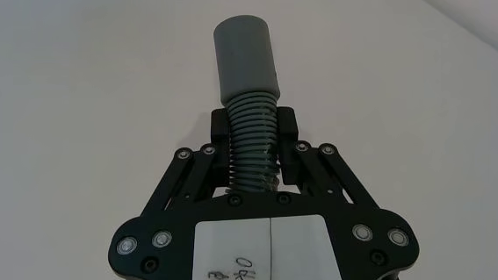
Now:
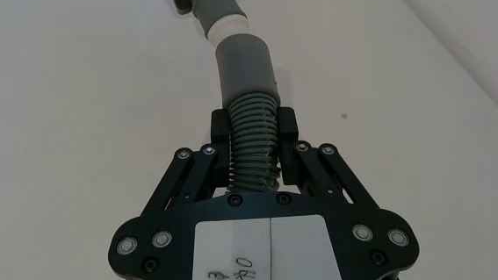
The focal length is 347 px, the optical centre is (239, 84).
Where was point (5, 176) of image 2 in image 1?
out of view
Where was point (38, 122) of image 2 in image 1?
out of view
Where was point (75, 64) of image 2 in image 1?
out of view
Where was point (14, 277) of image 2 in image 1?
out of view
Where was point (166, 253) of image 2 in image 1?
on the gripper
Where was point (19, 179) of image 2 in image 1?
out of view
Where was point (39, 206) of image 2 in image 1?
out of view
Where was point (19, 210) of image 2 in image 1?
out of view
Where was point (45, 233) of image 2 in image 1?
out of view
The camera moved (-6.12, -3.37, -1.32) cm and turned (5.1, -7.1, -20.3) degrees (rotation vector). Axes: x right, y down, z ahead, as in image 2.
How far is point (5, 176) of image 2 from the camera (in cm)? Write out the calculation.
Match in image 1: out of view, so can't triangulate
Depth ~ 27.0 cm
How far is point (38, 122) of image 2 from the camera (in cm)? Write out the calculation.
Match in image 1: out of view, so can't triangulate
Depth ~ 29.2 cm
